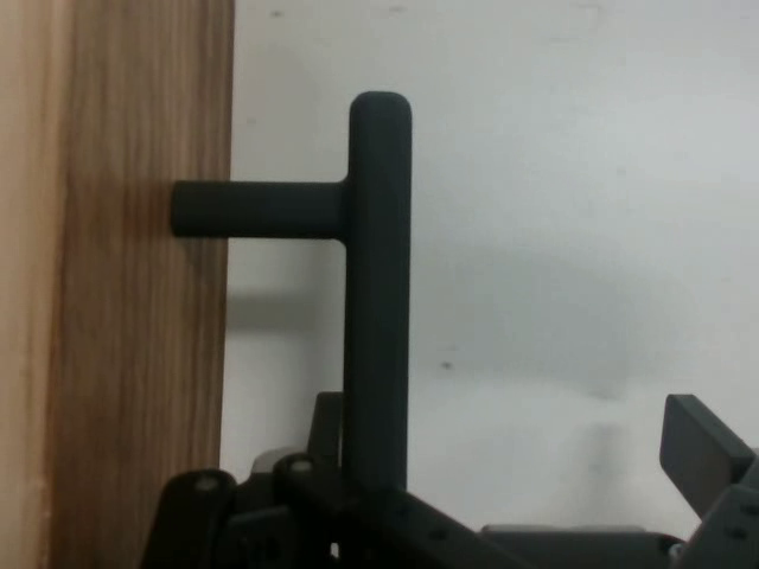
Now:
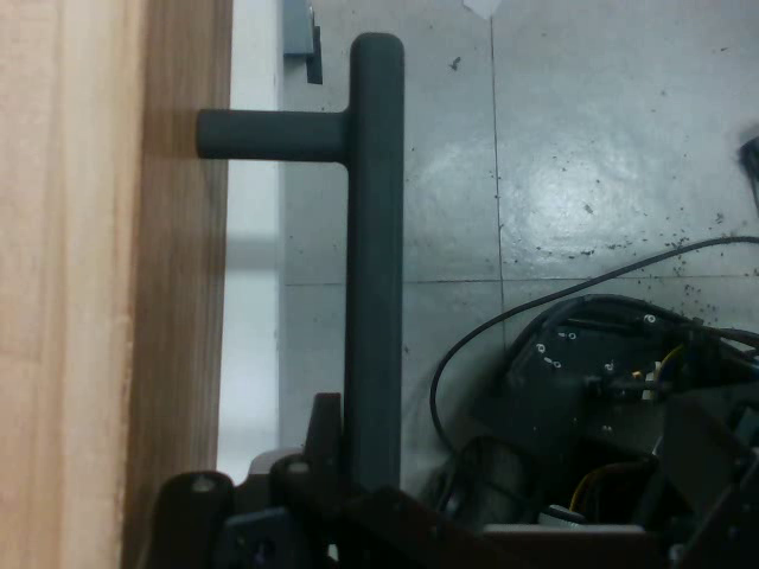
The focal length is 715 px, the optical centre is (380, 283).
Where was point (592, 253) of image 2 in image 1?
out of view
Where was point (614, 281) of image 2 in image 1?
out of view
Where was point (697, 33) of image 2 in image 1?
out of view
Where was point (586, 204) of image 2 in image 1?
out of view
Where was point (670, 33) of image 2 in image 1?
out of view
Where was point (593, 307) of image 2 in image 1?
out of view
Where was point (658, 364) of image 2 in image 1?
out of view
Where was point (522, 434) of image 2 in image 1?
out of view
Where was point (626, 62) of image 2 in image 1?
out of view
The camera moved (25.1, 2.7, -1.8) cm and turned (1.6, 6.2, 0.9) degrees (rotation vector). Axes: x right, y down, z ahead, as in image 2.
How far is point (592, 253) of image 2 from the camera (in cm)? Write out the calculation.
In image 1: out of view, so can't triangulate
Estimated depth ≈ 89.0 cm
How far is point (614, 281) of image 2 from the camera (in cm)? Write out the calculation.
In image 1: out of view, so can't triangulate
Estimated depth ≈ 88.7 cm
